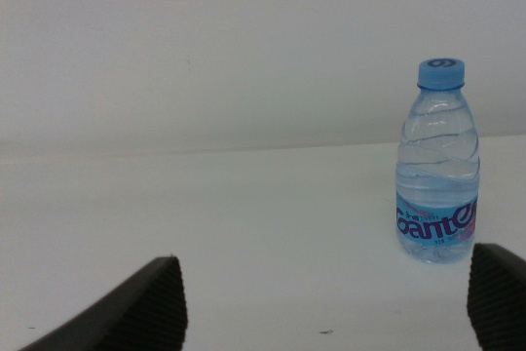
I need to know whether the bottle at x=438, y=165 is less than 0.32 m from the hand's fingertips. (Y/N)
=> Y
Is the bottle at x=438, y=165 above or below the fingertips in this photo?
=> Above
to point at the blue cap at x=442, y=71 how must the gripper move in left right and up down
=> Right by 0.084 m, up by 0.035 m
